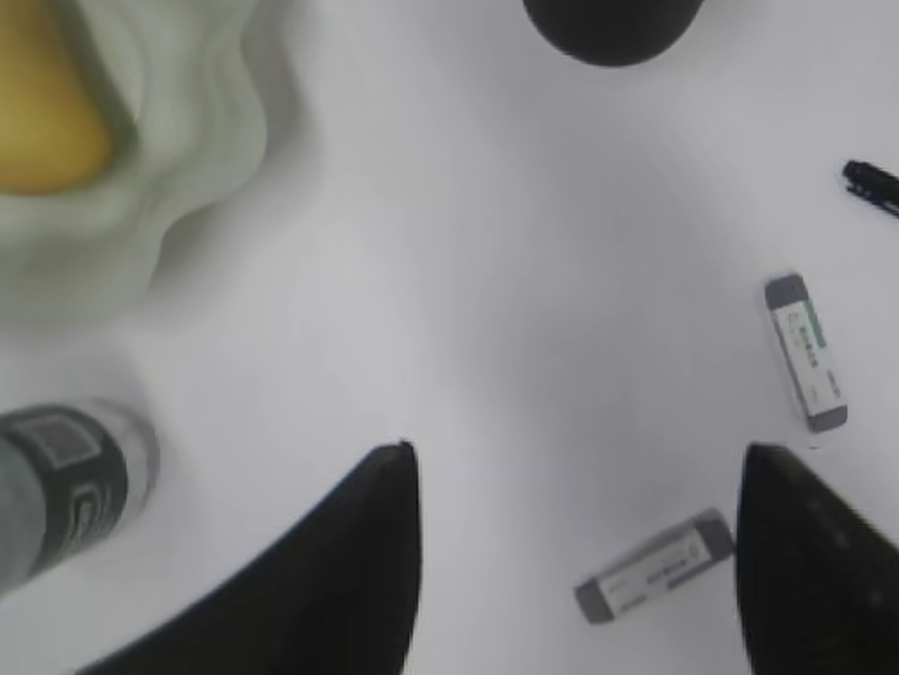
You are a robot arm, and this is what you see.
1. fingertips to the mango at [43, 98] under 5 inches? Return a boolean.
false
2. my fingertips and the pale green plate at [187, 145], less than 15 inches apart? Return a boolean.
true
